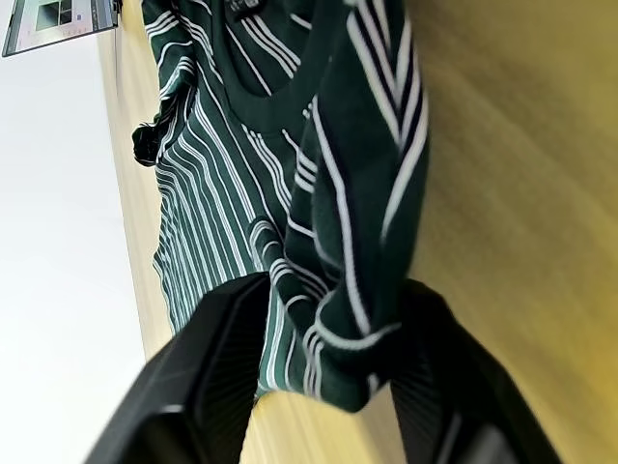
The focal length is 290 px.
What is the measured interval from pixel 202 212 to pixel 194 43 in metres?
0.127

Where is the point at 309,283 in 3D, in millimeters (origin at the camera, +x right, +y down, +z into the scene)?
(-2, 12, 105)

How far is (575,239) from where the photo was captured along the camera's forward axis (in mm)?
64

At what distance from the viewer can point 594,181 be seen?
0.061 meters

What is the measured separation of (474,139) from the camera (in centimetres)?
7.8

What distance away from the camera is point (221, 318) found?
2.61 inches

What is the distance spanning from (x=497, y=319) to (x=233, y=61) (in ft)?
0.569

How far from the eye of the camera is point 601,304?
0.062 meters

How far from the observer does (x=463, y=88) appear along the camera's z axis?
0.258ft

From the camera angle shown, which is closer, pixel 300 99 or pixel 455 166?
pixel 455 166

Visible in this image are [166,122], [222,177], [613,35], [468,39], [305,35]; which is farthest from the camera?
[166,122]

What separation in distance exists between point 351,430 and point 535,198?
10.8 cm

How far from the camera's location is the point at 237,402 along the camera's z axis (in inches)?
2.64

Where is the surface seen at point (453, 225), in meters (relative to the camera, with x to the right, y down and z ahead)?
(0.040, -0.007, 0.084)

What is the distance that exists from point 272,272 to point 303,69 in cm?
8.3

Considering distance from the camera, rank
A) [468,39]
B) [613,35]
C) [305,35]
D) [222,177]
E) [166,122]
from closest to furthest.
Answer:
[613,35]
[468,39]
[305,35]
[222,177]
[166,122]

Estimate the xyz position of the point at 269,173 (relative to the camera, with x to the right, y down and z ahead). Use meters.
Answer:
(-0.022, -0.039, 0.145)

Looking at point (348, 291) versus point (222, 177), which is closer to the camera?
point (348, 291)

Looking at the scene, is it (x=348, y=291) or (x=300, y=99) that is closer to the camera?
(x=348, y=291)

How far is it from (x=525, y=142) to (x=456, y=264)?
0.112 feet

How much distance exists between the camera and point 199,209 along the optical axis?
0.771ft

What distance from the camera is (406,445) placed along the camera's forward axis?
0.068 m
